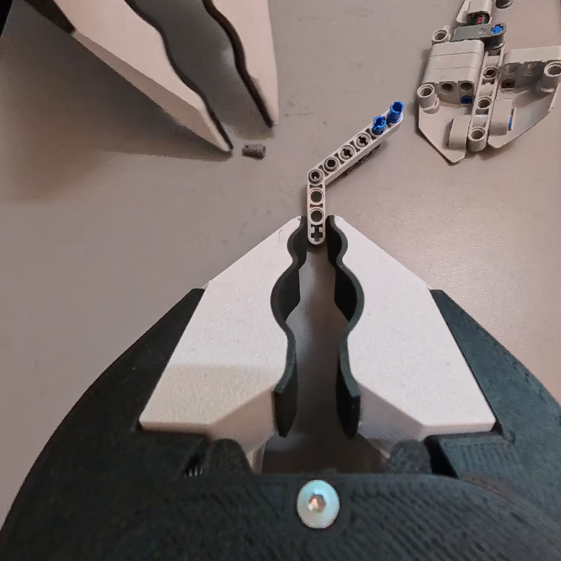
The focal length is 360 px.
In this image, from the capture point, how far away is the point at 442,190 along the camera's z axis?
14.9cm

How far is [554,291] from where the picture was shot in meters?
0.135

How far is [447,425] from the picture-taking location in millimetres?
63

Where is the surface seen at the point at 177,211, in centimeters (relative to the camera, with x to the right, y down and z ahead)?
(-4.5, -3.2, 16.3)

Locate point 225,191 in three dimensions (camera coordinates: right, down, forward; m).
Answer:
(-0.024, -0.041, 0.163)

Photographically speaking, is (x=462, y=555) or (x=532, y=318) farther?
(x=532, y=318)

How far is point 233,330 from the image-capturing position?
0.085 meters

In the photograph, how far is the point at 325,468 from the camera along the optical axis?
135mm

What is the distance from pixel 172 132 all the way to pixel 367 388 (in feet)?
0.501

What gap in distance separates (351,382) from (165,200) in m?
0.127

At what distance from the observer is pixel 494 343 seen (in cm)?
7.6

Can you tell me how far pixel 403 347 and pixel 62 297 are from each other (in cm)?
14.4

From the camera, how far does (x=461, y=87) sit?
14.5cm

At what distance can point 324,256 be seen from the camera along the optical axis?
151mm

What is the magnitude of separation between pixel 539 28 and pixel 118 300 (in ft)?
0.773
